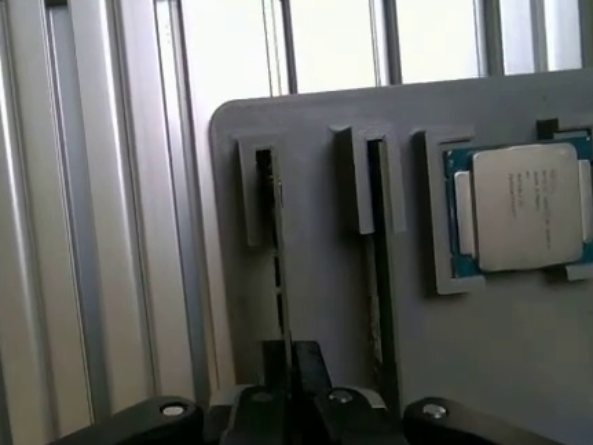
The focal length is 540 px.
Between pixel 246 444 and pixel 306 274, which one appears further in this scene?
pixel 306 274

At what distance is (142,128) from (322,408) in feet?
0.417

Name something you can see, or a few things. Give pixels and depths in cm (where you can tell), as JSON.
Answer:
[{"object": "ram", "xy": [281, 277]}, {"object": "gray holder", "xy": [523, 346], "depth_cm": 21.1}]

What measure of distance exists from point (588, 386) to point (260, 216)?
0.468ft

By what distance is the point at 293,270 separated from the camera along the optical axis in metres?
0.197

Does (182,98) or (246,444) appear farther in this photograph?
(182,98)

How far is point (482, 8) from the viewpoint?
0.211 metres

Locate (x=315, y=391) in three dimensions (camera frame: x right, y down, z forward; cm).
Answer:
(0.4, 3.7, 11.9)

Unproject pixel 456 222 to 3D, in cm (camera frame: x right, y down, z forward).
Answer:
(5.4, 0.0, 19.2)

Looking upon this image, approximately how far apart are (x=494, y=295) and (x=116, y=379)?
0.145 m

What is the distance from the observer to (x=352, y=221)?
0.186 meters

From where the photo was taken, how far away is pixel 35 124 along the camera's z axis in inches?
7.45

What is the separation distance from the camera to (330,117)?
19.6cm

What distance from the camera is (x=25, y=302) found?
192 millimetres

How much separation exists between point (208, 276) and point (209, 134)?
5.2 centimetres

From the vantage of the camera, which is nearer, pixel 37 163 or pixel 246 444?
pixel 246 444

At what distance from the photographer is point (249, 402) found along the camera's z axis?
0.109m

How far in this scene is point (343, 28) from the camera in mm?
202
